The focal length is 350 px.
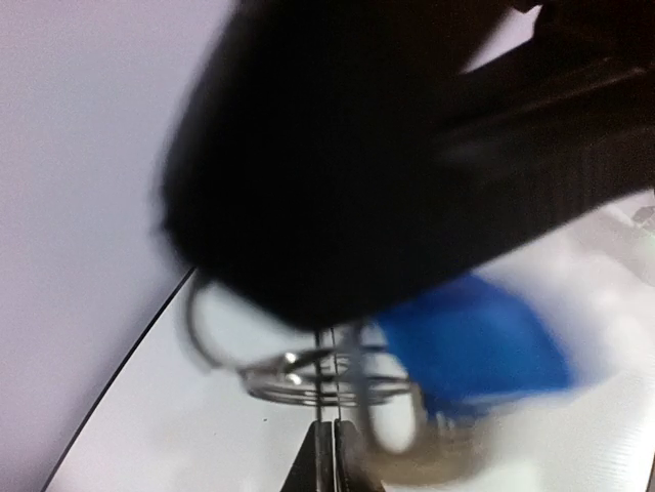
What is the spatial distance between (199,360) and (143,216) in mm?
253

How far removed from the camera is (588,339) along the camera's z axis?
0.291 metres

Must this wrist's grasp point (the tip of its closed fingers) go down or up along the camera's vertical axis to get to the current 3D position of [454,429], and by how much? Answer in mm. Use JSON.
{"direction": "down", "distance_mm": 120}

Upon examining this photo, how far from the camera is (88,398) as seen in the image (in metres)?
0.482

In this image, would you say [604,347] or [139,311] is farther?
[139,311]

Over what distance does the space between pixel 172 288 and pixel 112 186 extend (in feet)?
0.728

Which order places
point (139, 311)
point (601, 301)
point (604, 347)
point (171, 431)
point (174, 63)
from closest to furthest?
point (604, 347) < point (601, 301) < point (171, 431) < point (174, 63) < point (139, 311)

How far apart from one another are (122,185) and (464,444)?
1.882 ft

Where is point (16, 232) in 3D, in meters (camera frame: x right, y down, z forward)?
(-0.425, -0.021, 0.364)

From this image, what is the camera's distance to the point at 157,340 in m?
0.516

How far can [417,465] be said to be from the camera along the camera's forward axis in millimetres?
283

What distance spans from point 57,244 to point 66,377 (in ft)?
0.727

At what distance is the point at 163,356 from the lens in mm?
488

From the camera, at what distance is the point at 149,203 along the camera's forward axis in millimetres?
538

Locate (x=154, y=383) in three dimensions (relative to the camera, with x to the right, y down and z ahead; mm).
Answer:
(-247, 202, 457)

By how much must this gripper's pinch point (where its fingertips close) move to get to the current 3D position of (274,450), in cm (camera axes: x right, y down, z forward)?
(-5.2, 16.7, 24.7)

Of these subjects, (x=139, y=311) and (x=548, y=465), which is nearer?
(x=548, y=465)

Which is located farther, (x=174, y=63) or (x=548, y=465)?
(x=174, y=63)

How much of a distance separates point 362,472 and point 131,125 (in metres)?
0.569

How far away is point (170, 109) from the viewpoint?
52.9 cm

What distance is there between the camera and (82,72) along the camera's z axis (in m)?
0.392

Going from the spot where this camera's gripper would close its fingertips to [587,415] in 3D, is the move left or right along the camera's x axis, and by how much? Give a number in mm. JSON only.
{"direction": "right", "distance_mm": 255}

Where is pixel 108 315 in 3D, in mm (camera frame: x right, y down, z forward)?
(-352, 113, 507)

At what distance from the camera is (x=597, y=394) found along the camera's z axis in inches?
9.91

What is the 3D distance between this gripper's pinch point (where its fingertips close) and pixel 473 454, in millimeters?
267

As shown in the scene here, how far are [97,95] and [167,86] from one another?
125 mm

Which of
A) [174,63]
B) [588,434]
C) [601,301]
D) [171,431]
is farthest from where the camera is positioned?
[174,63]
